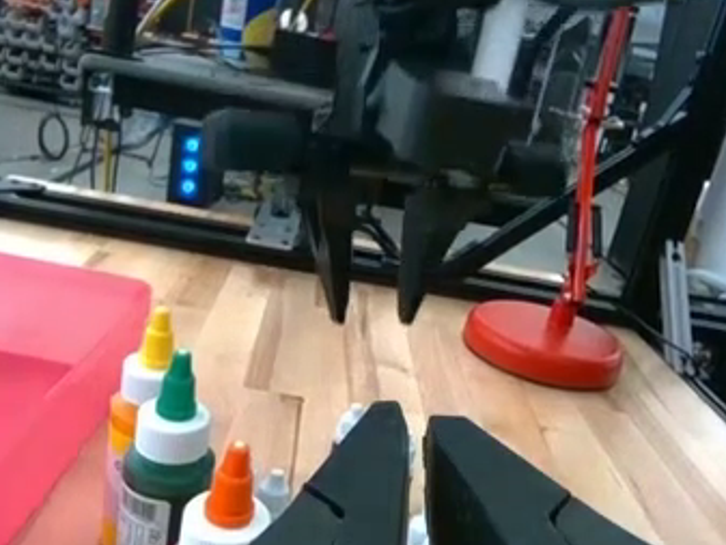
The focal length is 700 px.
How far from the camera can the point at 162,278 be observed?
0.648m

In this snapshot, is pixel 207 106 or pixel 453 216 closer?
pixel 453 216

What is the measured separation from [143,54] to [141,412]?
92.9 cm

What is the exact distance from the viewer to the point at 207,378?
0.505 metres

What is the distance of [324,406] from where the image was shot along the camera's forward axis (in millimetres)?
499

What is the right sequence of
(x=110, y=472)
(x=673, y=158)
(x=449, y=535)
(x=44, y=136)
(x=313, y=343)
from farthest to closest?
(x=44, y=136) > (x=673, y=158) > (x=313, y=343) > (x=110, y=472) > (x=449, y=535)

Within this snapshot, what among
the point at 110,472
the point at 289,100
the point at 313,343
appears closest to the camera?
the point at 110,472

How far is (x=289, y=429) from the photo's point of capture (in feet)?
1.516

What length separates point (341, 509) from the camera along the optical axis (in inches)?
2.72

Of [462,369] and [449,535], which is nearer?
[449,535]

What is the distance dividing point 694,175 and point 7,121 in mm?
4458

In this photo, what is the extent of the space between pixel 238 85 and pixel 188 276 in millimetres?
435

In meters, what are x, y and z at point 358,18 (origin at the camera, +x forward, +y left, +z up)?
(0.314, 0.002, 0.112)

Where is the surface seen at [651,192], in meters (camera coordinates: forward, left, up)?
(0.770, -0.316, 0.087)

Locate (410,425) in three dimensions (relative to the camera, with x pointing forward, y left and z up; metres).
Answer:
(0.096, -0.007, -0.021)

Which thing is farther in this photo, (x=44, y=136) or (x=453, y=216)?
(x=44, y=136)

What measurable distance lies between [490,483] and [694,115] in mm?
739

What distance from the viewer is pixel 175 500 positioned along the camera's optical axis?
0.259 m

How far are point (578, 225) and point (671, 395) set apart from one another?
172 millimetres

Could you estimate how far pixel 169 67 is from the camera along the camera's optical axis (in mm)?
1024

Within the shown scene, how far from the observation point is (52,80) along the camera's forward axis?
489.9 centimetres

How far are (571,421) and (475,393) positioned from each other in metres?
0.078

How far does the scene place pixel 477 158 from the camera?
280mm
